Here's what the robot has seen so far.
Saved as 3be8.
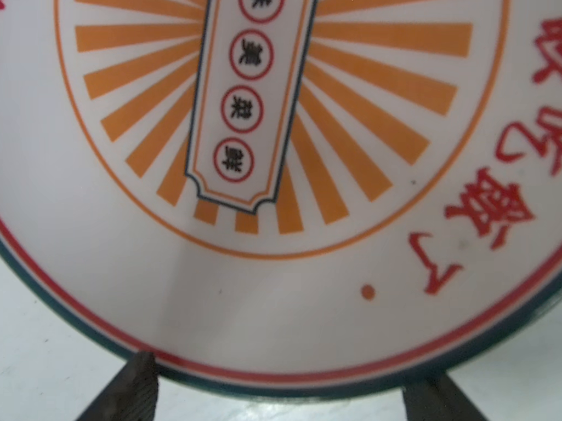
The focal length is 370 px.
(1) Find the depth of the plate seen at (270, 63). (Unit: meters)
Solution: About 0.087 metres from the camera.
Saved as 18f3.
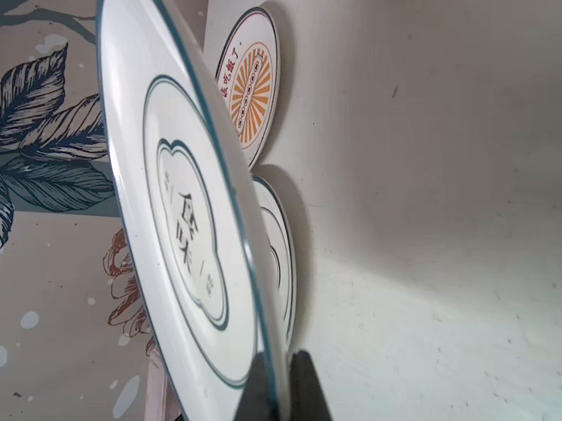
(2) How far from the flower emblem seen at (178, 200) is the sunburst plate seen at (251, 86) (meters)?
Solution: Best guess: 0.272 metres.
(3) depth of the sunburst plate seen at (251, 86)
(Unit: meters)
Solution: 0.399 metres from the camera.
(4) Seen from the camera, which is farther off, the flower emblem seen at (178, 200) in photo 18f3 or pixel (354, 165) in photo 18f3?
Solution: Pixel (354, 165) in photo 18f3 sits farther back.
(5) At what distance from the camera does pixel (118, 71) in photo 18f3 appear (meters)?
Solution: Somewhere near 0.162 metres.
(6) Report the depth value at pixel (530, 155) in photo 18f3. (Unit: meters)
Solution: Roughly 0.158 metres from the viewpoint.
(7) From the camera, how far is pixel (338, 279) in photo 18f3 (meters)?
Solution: That's 0.265 metres.
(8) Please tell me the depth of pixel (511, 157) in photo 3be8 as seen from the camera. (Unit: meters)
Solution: Around 0.077 metres.
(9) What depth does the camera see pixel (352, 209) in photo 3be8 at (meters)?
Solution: It's roughly 0.093 metres from the lens.
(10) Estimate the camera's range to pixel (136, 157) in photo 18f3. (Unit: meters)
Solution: 0.186 metres from the camera.
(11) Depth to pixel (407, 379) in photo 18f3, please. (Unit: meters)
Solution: Pixel (407, 379) in photo 18f3 sits about 0.215 metres away.
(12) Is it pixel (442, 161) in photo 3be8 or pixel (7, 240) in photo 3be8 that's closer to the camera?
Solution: It's pixel (442, 161) in photo 3be8.
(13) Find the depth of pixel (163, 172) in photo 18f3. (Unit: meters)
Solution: 0.166 metres or so.
